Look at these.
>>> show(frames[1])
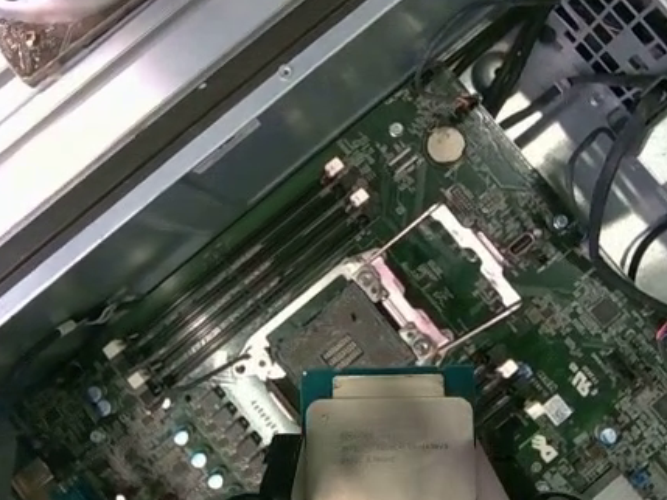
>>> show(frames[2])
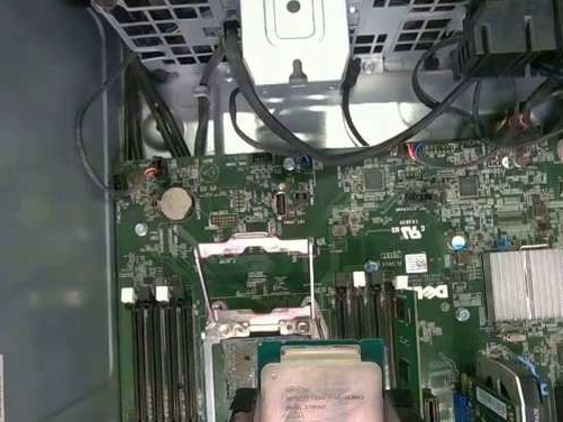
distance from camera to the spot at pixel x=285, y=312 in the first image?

331 mm

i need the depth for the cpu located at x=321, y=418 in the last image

149 mm

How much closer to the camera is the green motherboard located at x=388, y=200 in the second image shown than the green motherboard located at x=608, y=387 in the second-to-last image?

47 mm

